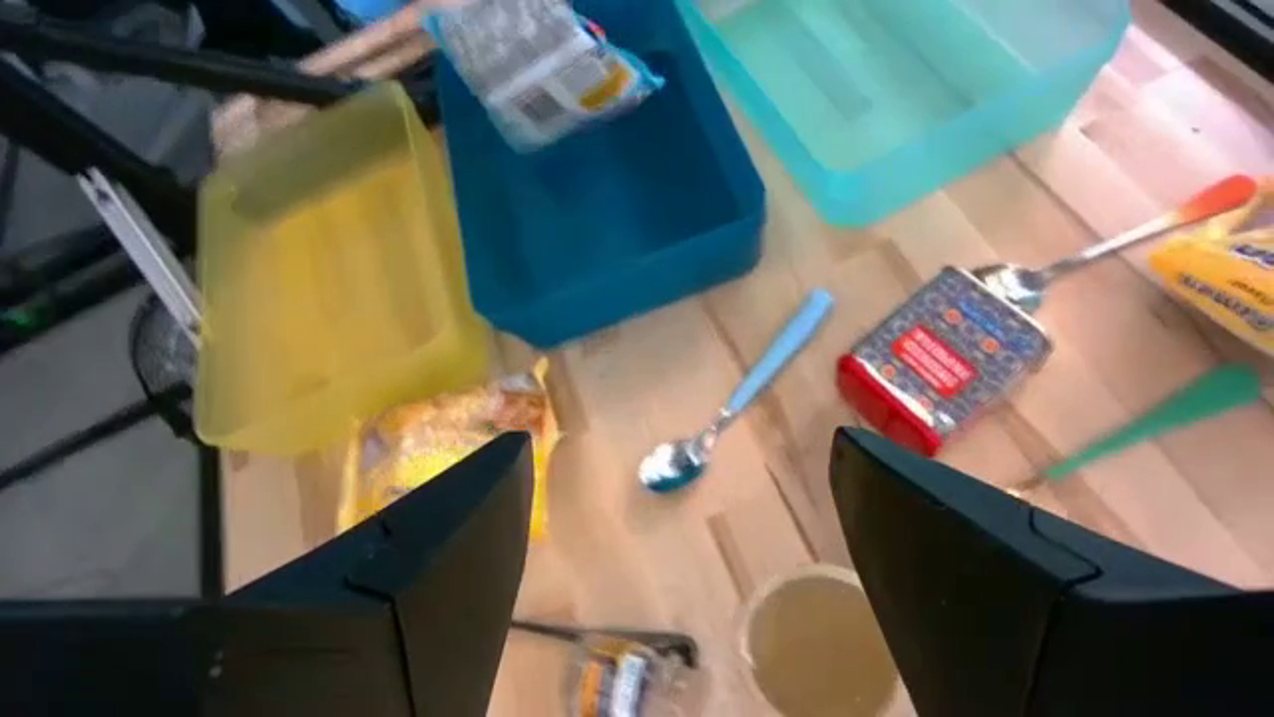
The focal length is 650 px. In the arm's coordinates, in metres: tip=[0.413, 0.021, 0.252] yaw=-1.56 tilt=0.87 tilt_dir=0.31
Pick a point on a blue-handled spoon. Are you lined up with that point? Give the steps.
Blue-handled spoon: at (737, 407)
Where the gripper would land if lowered vertically: (799, 578)
Error right in the picture ≈ -0.036 m
Error up in the picture ≈ 0.110 m
Picture right, in the arm's axes = (cos(yaw), sin(yaw)) = (cos(-1.56), sin(-1.56)) = (0.011, -1.000)
Picture up, in the arm's axes = (-sin(yaw), cos(yaw)) = (1.000, 0.011)
Move = error right × picture right + error up × picture up = -0.036 × (0.011, -1.000) + 0.110 × (1.000, 0.011) = (0.110, 0.037) m
Target = tip + move = (0.413, 0.021) + (0.110, 0.037) = (0.523, 0.058) m
Length of the move = √(0.110² + 0.037²) = 0.116 m
Lined up (within 0.02 m)? 0.116 ≥ 0.02, so no
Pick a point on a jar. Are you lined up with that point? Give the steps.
Jar: at (809, 638)
Where the gripper would land if lowered vertically: (799, 578)
Error right in the picture ≈ 0.001 m
Error up in the picture ≈ -0.020 m
Picture right, in the arm's axes = (cos(yaw), sin(yaw)) = (cos(-1.56), sin(-1.56)) = (0.011, -1.000)
Picture up, in the arm's axes = (-sin(yaw), cos(yaw)) = (1.000, 0.011)
Move = error right × picture right + error up × picture up = 0.001 × (0.011, -1.000) + (-0.020) × (1.000, 0.011) = (-0.020, -0.001) m
Target = tip + move = (0.413, 0.021) + (-0.020, -0.001) = (0.393, 0.020) m
Length of the move = √((-0.020)² + (-0.001)²) = 0.02002 m
Lined up (within 0.02 m)? 0.02002 ≥ 0.02, so no
